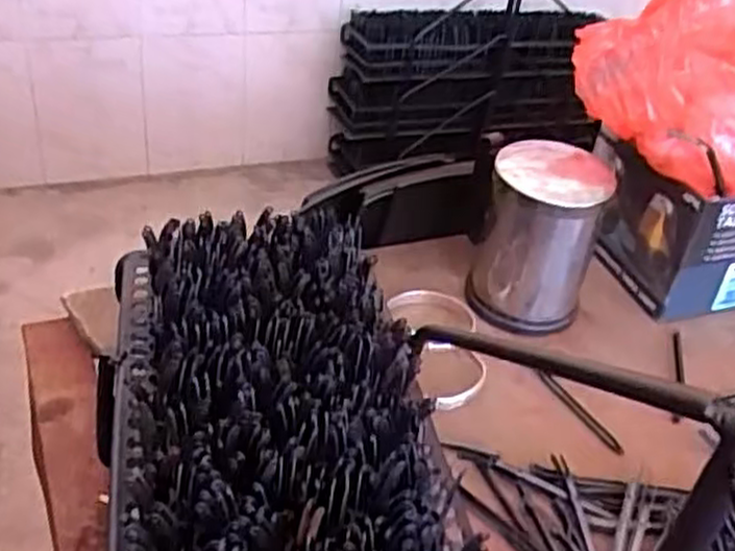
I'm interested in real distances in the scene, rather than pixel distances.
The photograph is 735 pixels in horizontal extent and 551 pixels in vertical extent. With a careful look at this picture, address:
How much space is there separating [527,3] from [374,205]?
4.086 ft

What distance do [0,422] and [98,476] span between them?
775 millimetres

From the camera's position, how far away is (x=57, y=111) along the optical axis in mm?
1466

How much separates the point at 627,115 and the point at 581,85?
0.126 ft

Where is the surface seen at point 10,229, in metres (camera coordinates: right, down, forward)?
(-0.636, -0.083, 1.473)

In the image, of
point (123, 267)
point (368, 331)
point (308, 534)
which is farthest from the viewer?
point (123, 267)

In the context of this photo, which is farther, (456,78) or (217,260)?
(456,78)

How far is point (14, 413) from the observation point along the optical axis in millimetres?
1146

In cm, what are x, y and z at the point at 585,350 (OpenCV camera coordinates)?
(15.5, 5.3, 57.7)

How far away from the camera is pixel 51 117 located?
4.859 ft

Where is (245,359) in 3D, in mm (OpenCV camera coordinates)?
(-52, 36, 354)

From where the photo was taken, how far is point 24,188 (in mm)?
1519

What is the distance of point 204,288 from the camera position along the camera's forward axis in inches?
15.71

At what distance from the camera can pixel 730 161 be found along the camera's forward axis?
55.0cm

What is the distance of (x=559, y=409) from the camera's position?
527mm

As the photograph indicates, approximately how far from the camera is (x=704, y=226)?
550mm

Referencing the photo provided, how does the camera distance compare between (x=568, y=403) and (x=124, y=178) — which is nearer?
(x=568, y=403)

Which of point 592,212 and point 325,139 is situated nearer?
point 592,212

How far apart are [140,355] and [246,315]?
0.058 m

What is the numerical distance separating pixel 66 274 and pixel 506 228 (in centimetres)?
105.9

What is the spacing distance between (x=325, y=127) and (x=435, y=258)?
3.655 ft

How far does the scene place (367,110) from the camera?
159.5 centimetres

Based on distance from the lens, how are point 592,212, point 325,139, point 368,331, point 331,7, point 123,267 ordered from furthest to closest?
point 325,139 → point 331,7 → point 592,212 → point 123,267 → point 368,331
